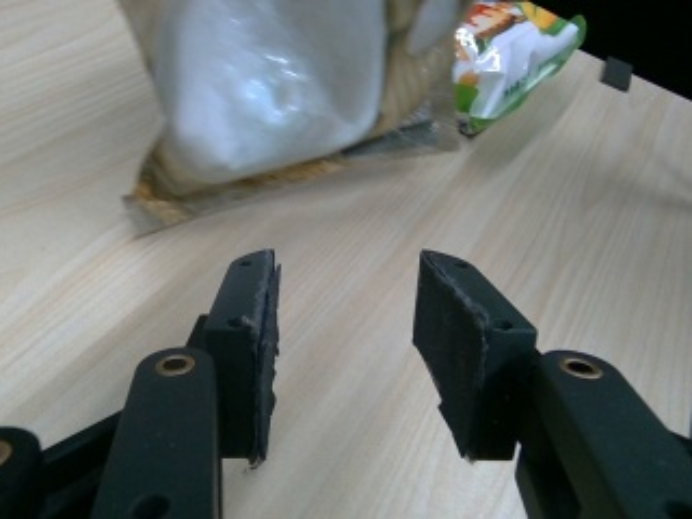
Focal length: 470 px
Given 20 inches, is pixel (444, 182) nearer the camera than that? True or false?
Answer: True
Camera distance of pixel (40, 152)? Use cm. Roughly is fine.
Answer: 20 centimeters
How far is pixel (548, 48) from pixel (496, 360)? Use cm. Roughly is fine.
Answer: 27 centimeters
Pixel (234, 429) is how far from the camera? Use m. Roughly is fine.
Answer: 0.08 meters
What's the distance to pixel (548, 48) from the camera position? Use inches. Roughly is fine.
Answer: 11 inches
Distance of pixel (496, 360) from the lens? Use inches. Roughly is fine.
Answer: 3 inches
